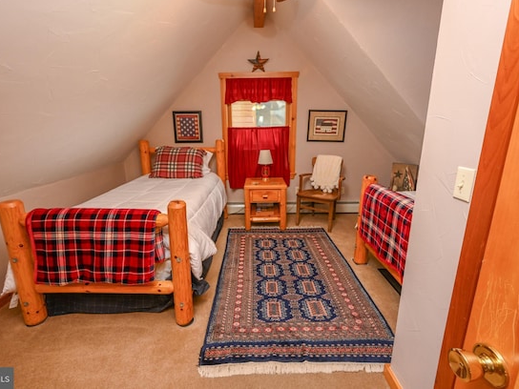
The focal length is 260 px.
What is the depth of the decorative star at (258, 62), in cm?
327.0
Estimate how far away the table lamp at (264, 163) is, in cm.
318.8
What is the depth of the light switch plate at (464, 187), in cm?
83.2
